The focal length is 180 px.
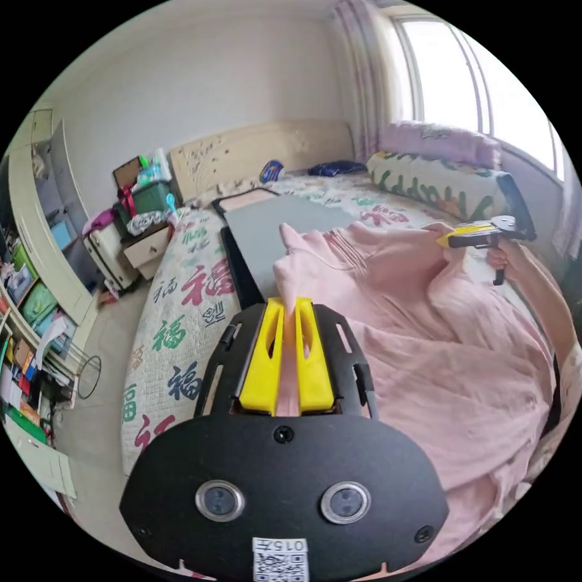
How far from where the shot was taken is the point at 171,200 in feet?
4.67

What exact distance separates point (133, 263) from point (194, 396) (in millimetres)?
1883

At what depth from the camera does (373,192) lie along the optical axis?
3.939ft

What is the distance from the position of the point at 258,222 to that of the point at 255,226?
58mm

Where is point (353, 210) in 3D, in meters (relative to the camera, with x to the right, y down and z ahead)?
(0.347, -0.443, 0.893)

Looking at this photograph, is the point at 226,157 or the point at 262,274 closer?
the point at 262,274

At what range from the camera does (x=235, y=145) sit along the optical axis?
169.9 centimetres

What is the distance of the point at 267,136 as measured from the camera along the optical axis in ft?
5.79

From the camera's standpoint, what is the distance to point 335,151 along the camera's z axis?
206.9 cm

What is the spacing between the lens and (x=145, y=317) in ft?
1.82

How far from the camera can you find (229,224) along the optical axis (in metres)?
1.01

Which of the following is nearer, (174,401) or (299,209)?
(174,401)

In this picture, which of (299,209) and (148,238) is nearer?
(299,209)

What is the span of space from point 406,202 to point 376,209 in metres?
0.39

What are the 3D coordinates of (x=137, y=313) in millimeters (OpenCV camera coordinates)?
(-1646, 229, 1473)

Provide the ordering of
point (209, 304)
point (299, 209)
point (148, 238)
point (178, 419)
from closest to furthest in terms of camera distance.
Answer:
point (178, 419) < point (209, 304) < point (299, 209) < point (148, 238)

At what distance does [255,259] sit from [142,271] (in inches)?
69.07

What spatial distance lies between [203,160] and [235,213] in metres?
1.33

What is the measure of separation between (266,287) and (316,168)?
6.857 feet

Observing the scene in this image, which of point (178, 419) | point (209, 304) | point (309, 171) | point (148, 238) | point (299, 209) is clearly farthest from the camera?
point (309, 171)

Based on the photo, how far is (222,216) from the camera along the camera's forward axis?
1217 mm

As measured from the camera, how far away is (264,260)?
623 millimetres

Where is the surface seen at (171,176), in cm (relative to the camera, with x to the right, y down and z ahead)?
(-145.4, -141.5, 161.9)
